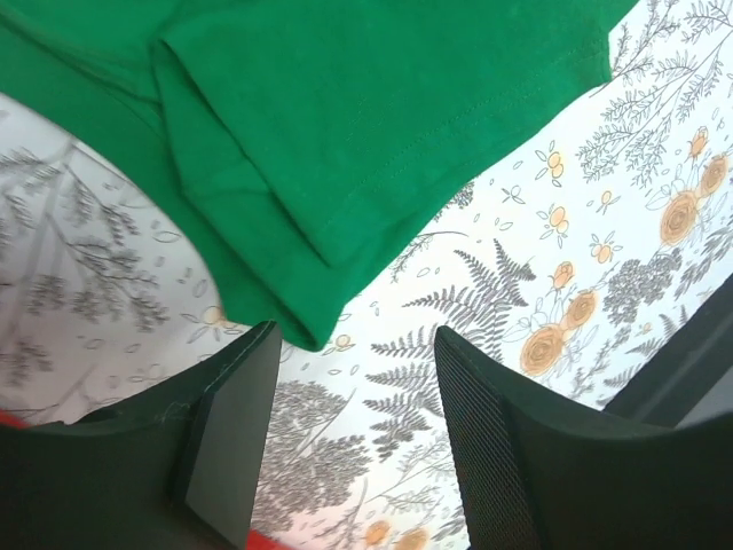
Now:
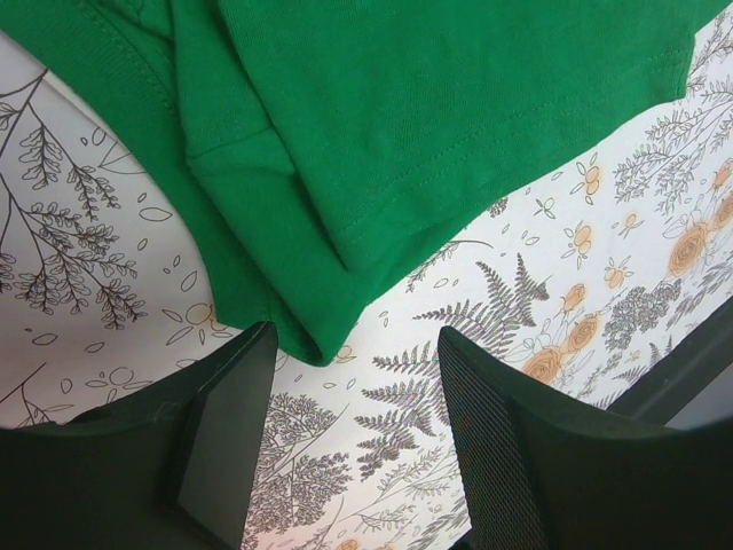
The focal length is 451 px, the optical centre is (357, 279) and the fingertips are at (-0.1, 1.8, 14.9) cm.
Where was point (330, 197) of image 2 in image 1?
[301, 206]
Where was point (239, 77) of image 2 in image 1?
[215, 122]
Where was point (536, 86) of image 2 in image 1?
[466, 92]
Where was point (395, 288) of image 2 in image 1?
[379, 279]
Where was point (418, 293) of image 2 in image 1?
[403, 283]
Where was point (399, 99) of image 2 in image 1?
[346, 119]
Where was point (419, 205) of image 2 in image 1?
[382, 204]
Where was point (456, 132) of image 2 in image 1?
[402, 139]
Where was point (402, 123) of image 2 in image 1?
[353, 138]
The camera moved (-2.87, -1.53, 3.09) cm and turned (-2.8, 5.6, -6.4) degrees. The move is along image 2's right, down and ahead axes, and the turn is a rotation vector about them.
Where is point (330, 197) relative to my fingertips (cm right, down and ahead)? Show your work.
In image 1: (301, 206)
Lens distortion: small
With the camera's turn undone = (301, 206) rotated by (2.8, -5.6, 6.4) degrees = (265, 173)
Disparity in x = 265 - 330 = -65 px
Pixels from centre = 265 - 357 = -92 px
Depth = (focal length · move right - pixels from centre · move ahead) / disparity = (451 · (-2.87) - (-92) · 3.09) / (-65) = (-1294.37 - (-284.28)) / (-65) = -1010.09 / (-65) = 15.5 cm
Right of the camera = (x - centre x) · depth / focal length = (330 - 357) · 15.5 / 451 = -0.9 cm
Down from the camera = (y - centre y) · depth / focal length = (197 - 279) · 15.5 / 451 = -2.8 cm
From the fingertips = (right, down, depth) - fingertips = (-0.9, -2.8, 15.5) - (-0.1, 1.8, 14.9) = (-0.8, -4.6, 0.6) cm
Between the fingers? no
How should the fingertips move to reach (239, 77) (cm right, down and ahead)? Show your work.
In image 1: (215, 122)
Lens distortion: small
With the camera's turn undone = (215, 122) rotated by (2.8, -5.6, 6.4) degrees = (183, 72)
Disparity in x = 183 - 239 = -56 px
Pixels from centre = 183 - 357 = -174 px
Depth = (focal length · move right - pixels from centre · move ahead) / disparity = (451 · (-2.87) - (-174) · 3.09) / (-56) = (-1294.37 - (-537.66)) / (-56) = -756.71 / (-56) = 13.5 cm
Right of the camera = (x - centre x) · depth / focal length = (239 - 357) · 13.5 / 451 = -3.5 cm
Down from the camera = (y - centre y) · depth / focal length = (77 - 279) · 13.5 / 451 = -6.0 cm
From the fingertips = (right, down, depth) - fingertips = (-3.5, -6.0, 13.5) - (-0.1, 1.8, 14.9) = (-3.4, -7.8, -1.4) cm
Between the fingers? no
